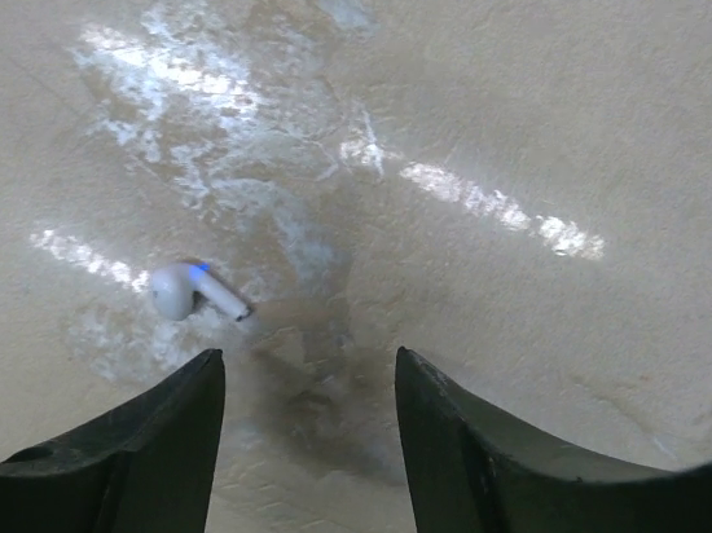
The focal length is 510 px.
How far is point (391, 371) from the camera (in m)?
0.167
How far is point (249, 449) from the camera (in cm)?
17.6
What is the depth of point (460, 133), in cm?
15.1
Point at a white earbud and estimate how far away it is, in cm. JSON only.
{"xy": [175, 283], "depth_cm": 16.5}
